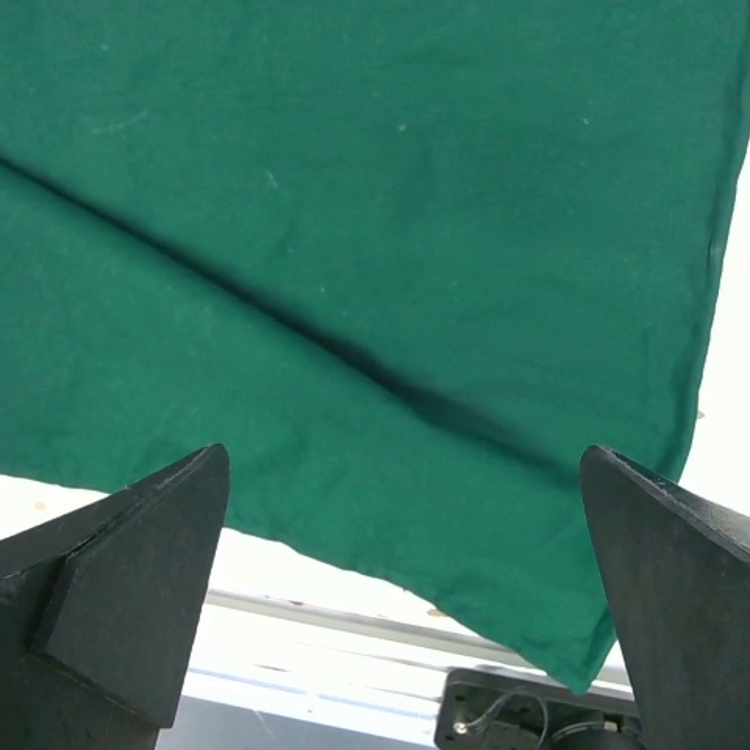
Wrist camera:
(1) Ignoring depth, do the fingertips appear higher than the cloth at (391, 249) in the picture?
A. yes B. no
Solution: B.
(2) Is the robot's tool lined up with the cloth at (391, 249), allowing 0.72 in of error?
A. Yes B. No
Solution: B.
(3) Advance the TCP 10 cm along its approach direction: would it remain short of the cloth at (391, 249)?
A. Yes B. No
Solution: A.
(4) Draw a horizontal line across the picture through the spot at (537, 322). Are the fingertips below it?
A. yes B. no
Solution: A.
